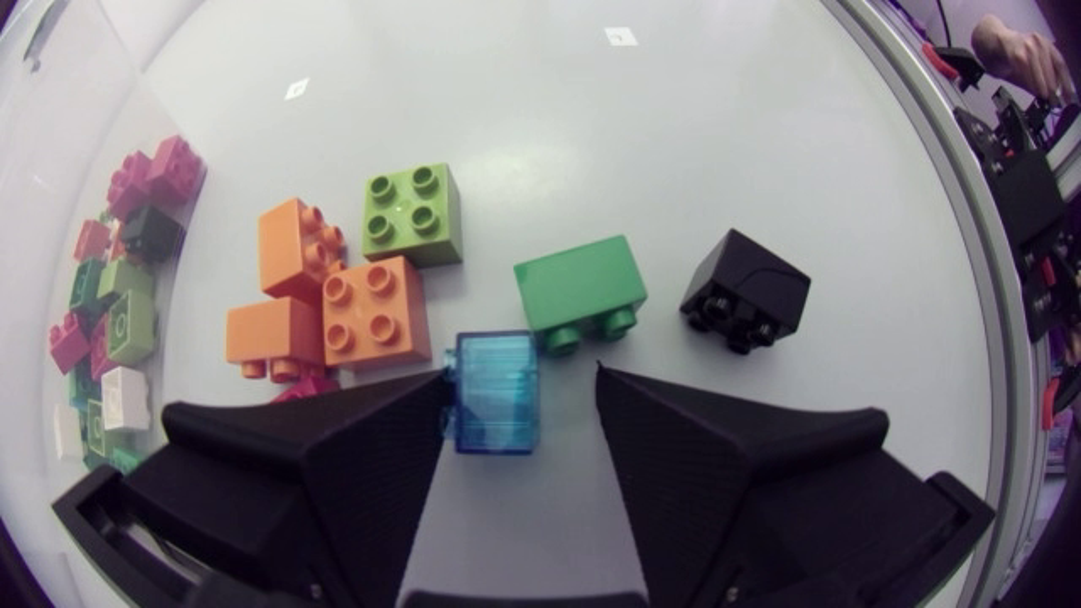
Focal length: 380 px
The translucent blue brick at pixel (494, 372) has a width of 0.019 meters.
The picture puts the translucent blue brick at pixel (494, 372) at a depth of 0.091 meters.
The range from the camera to the orange brick at pixel (374, 294) is 0.115 meters.
